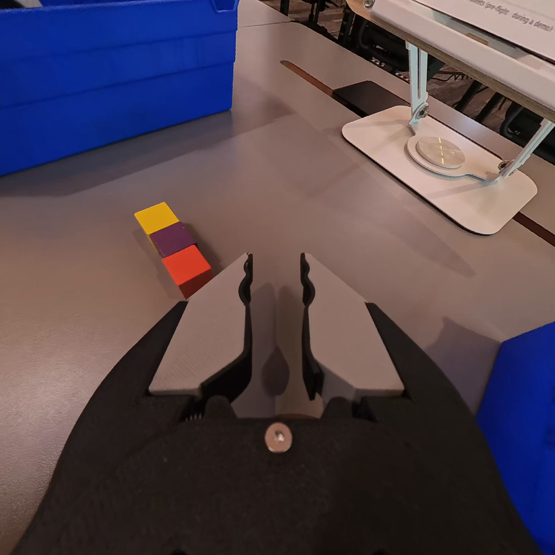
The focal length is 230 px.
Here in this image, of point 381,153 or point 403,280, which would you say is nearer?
point 403,280

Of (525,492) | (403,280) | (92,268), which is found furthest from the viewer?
(403,280)

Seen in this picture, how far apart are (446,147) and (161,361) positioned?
40.3cm

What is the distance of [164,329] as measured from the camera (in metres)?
0.081

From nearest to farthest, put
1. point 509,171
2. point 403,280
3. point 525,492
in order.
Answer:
point 525,492
point 403,280
point 509,171

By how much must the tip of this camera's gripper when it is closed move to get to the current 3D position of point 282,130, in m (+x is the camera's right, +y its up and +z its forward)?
(0.007, 0.178, 0.151)

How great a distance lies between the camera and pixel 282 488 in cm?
4.3

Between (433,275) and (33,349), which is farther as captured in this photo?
(433,275)

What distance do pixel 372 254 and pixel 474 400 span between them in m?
0.131

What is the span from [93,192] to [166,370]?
230 mm

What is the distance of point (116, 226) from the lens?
201 mm

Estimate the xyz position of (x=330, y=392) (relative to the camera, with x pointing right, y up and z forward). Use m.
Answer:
(0.016, -0.034, 0.070)

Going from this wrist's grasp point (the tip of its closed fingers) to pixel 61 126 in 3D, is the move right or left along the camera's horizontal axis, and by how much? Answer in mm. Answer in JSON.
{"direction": "left", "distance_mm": 203}

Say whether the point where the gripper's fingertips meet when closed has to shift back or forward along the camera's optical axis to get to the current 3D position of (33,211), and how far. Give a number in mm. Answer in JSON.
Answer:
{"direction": "forward", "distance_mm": 46}

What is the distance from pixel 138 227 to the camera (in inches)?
8.01

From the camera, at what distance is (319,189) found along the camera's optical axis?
0.255 metres

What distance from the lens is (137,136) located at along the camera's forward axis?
0.265m

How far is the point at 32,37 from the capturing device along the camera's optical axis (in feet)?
0.555

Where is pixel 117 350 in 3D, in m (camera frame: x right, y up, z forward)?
(-0.105, -0.048, 0.154)

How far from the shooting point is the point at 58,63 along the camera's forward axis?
0.188 metres

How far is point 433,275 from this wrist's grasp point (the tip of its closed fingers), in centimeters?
15.7

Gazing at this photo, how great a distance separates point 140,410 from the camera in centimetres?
5.8

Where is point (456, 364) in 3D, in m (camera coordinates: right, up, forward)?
(0.135, -0.066, 0.175)

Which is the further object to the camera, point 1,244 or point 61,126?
point 61,126

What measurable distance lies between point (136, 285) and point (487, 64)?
29.3cm

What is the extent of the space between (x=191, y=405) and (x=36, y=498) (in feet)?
0.447

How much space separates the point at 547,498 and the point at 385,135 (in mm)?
365
